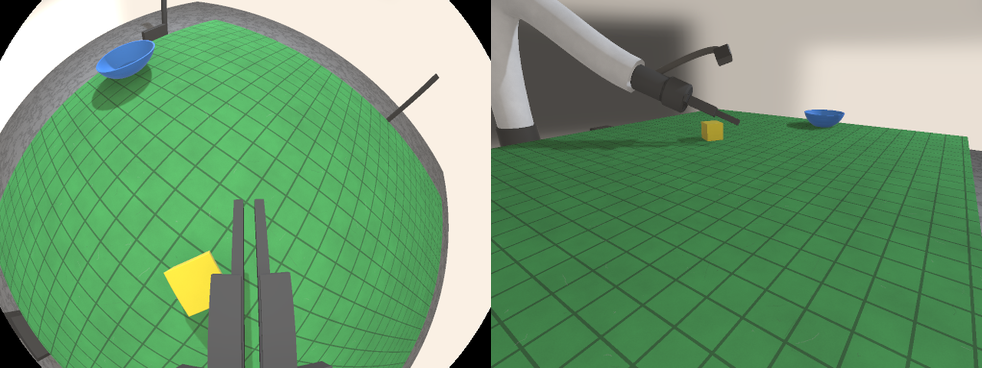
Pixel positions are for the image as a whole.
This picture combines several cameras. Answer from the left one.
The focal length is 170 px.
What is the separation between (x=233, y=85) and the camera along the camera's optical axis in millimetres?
242

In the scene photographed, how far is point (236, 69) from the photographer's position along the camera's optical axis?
0.857 ft

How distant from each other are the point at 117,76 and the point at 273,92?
26.7 cm

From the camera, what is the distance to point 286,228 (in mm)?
181

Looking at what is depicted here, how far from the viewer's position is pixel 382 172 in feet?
0.831

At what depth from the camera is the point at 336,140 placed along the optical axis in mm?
248

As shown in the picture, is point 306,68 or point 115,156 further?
point 306,68

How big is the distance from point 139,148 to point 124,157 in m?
0.023

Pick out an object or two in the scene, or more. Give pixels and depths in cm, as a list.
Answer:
- block [193, 282]: 11.0 cm
- bowl [125, 58]: 21.6 cm

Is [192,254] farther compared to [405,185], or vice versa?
[405,185]

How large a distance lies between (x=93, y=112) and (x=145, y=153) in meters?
0.147

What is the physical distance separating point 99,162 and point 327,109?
1.219ft

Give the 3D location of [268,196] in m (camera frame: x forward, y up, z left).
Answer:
(0.189, -0.014, -0.025)

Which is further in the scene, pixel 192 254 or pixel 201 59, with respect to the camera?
pixel 201 59

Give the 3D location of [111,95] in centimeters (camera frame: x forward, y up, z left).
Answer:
(19.5, 14.7, 22.2)

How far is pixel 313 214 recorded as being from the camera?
7.60 inches

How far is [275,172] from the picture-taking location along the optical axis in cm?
20.1

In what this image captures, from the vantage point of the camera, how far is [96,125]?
17.4 centimetres
